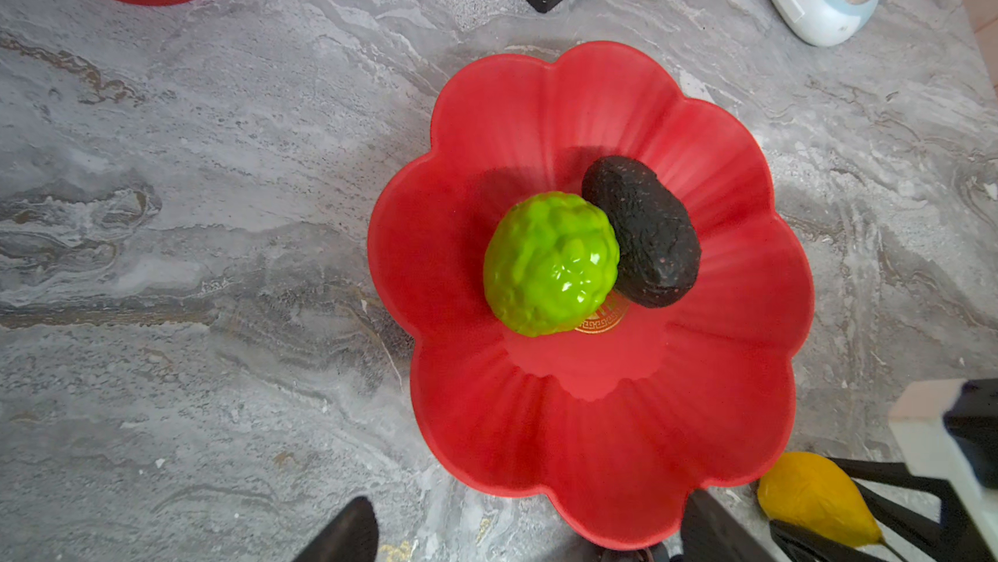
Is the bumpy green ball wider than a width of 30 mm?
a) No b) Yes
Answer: b) Yes
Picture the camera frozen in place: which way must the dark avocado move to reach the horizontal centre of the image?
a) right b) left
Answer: b) left
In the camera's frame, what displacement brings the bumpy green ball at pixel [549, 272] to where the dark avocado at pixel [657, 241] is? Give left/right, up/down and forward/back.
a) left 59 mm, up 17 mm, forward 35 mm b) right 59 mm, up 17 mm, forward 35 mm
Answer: b) right 59 mm, up 17 mm, forward 35 mm
